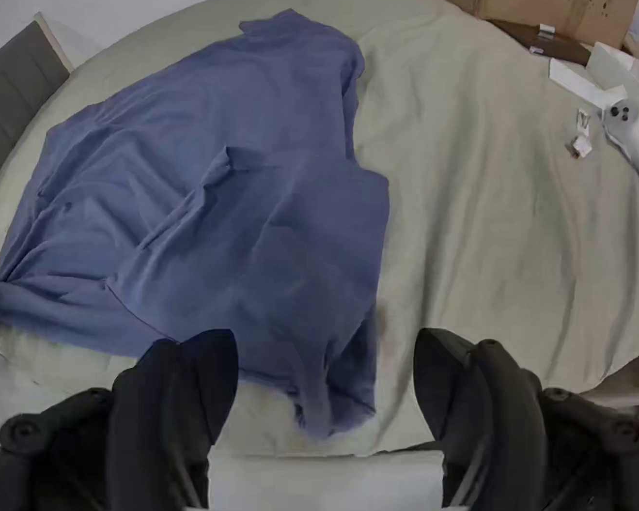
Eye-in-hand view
Query: Estimate depth: the spot at [130, 348].
Result: The z-distance from the camera to the spot at [130, 348] is 17.7 cm.
Query: Which is nearest the camera out of the spot at [506, 309] and the spot at [404, 102]?
Result: Depth-wise, of the spot at [506, 309] and the spot at [404, 102], the nearer is the spot at [506, 309].
Query: checking depth order, the spot at [394, 176] or the spot at [418, 441] nearer the camera?
Result: Of the spot at [394, 176] and the spot at [418, 441], the shallower in depth is the spot at [418, 441].
Query: Need depth of the spot at [511, 224] from the camera.
Result: The distance from the camera to the spot at [511, 224] is 17.9 cm.
Query: What's the depth to the spot at [317, 162]?
Result: Seen from the camera, the spot at [317, 162] lies at a depth of 20.2 cm.
Query: How far apart are the spot at [418, 441] and the spot at [394, 176] in real space, point to point?
Result: The distance of the spot at [418, 441] from the spot at [394, 176] is about 19.3 cm.
